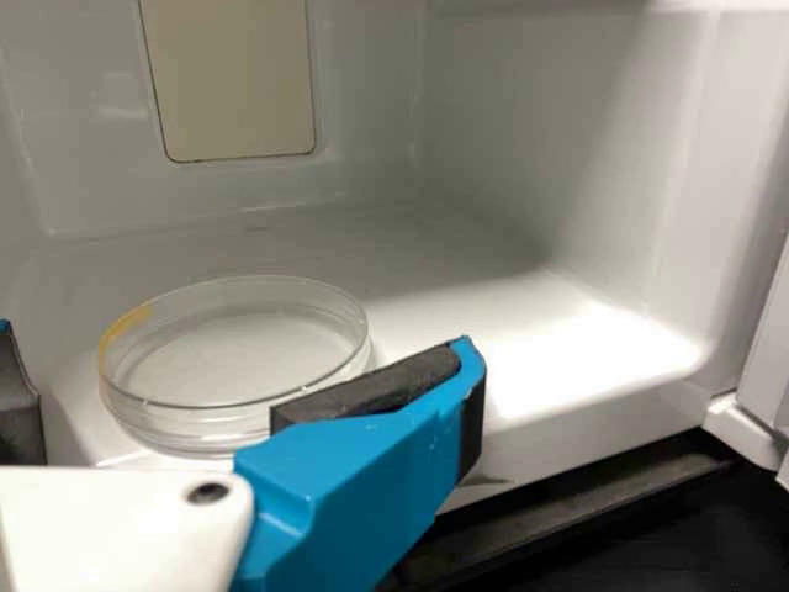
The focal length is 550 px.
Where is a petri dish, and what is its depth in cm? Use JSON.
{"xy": [195, 364], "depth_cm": 22.3}
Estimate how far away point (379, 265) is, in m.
0.328
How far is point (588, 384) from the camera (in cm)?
21.1
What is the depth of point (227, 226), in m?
0.399
